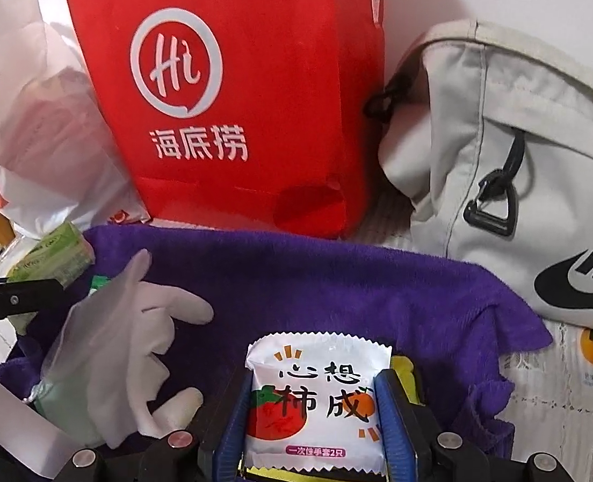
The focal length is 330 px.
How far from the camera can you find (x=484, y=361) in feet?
0.474

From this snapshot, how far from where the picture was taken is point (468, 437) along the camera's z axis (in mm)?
113

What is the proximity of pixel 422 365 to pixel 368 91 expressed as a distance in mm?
189

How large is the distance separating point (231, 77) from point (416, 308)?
18.8 cm

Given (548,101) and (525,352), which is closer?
(548,101)

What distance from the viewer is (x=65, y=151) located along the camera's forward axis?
0.271m

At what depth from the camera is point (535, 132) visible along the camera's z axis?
0.140 m

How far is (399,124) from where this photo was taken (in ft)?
0.731

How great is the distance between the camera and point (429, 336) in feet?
0.595

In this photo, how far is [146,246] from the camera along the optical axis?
25.6 cm

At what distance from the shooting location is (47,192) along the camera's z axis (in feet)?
0.895

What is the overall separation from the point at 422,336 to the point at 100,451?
0.716 ft

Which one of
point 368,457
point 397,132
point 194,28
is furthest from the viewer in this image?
point 397,132

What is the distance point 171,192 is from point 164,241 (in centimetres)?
6.3

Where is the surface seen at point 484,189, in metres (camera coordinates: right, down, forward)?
(0.110, -0.034, 0.173)

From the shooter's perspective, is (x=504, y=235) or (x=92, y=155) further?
(x=92, y=155)

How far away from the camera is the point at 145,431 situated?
0.454ft

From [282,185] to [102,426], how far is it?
199 mm

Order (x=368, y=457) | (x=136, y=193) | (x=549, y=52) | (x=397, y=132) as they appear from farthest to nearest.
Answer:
1. (x=136, y=193)
2. (x=397, y=132)
3. (x=549, y=52)
4. (x=368, y=457)

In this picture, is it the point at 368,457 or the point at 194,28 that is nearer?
the point at 368,457

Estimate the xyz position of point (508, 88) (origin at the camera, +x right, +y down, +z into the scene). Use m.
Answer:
(0.114, -0.090, 0.143)

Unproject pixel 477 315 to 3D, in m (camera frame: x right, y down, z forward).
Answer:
(0.104, 0.040, 0.166)

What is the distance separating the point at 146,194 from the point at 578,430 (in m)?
0.418
